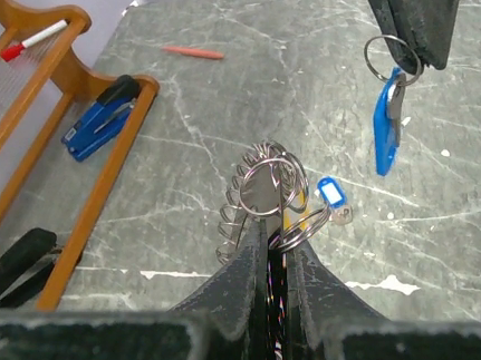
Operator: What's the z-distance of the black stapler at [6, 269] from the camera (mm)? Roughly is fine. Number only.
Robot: 520
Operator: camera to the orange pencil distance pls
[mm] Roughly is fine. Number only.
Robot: 760
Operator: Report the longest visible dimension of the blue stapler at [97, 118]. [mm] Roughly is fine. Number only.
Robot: 150
